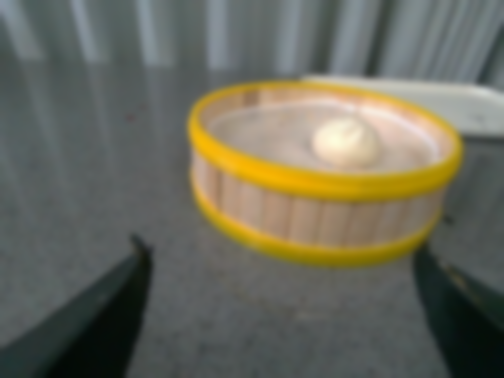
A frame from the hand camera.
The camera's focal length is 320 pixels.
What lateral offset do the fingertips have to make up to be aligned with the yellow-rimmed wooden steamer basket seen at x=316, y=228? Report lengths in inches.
About 1.2 in right, I think.

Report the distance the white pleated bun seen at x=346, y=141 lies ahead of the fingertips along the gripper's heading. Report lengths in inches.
Close to 6.5 in.

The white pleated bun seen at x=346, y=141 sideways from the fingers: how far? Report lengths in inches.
About 2.7 in right, I think.

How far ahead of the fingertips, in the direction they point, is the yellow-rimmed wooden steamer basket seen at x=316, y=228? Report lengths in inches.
That'd be 3.1 in.

